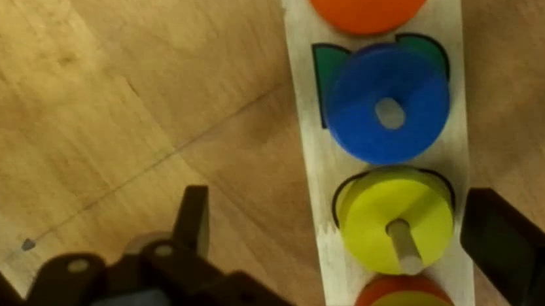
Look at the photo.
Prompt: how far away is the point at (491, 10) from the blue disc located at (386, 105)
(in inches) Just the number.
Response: 1.9

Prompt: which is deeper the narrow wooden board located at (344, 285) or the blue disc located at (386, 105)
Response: narrow wooden board

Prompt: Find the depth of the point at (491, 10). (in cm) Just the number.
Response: 16.4

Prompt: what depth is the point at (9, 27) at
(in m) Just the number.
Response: 0.172

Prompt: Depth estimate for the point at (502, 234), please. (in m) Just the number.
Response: 0.140

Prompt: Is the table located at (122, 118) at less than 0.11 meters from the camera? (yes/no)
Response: No

